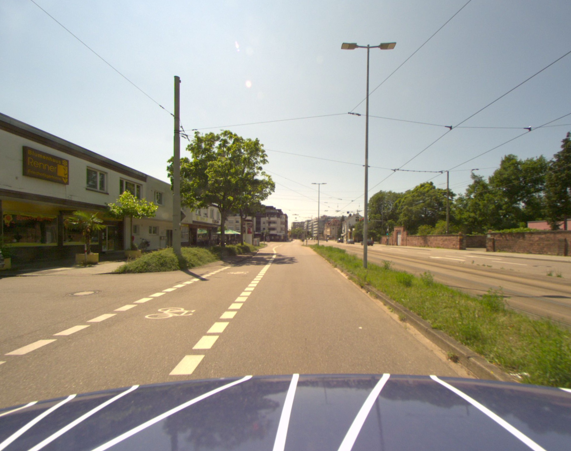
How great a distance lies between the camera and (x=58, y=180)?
15380 millimetres

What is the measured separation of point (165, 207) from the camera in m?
27.2

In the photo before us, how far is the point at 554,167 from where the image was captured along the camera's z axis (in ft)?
84.8

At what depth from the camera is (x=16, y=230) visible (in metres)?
22.1

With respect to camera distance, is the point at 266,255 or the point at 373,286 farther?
the point at 266,255

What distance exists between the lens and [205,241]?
41758 millimetres

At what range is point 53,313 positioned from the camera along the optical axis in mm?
6197

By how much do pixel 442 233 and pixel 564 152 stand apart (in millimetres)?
14587

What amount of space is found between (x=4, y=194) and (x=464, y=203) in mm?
64818

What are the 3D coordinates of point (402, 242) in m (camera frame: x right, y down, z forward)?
(22.53, 3.40, 50.35)

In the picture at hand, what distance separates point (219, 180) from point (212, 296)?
14908mm

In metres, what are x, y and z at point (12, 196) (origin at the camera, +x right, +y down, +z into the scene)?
(-12.70, -1.31, 13.15)

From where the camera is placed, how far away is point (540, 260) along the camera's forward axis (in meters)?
17.4

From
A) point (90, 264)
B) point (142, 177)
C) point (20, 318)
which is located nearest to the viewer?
point (20, 318)

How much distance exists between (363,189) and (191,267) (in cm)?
960

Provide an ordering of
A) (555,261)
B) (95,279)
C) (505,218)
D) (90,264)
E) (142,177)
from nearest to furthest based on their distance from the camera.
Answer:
(95,279)
(90,264)
(555,261)
(142,177)
(505,218)

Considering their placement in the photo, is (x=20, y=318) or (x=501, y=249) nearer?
(x=20, y=318)

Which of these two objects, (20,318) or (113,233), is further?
(113,233)

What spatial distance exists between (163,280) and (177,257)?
3.53 m

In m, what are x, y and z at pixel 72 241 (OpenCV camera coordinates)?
(-14.83, 1.15, 19.34)

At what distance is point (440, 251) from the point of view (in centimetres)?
3019

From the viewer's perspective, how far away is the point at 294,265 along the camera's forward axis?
16.0 metres

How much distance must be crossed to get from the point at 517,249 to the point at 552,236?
367 centimetres
